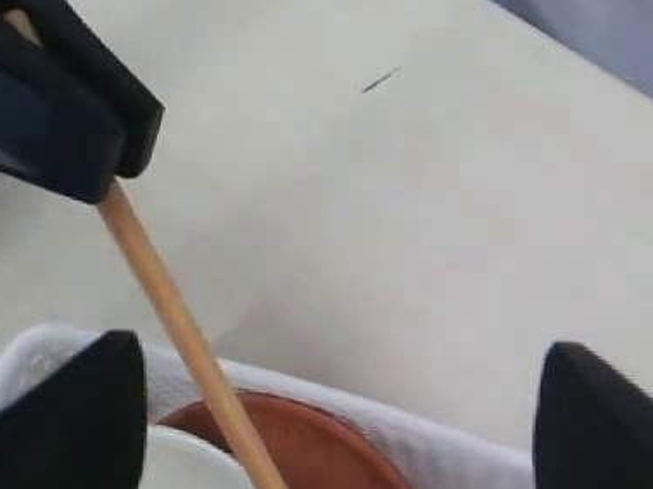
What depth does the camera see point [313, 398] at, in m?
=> About 0.307 m from the camera.
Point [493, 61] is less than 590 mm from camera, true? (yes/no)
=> yes
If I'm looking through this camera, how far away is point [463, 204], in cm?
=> Point [463, 204] sits about 40.7 cm away.
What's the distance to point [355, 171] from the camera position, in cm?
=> Close to 42.6 cm.
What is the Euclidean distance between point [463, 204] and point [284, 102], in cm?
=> Around 11.4 cm.
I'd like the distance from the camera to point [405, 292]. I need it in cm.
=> Point [405, 292] sits about 39.6 cm away.
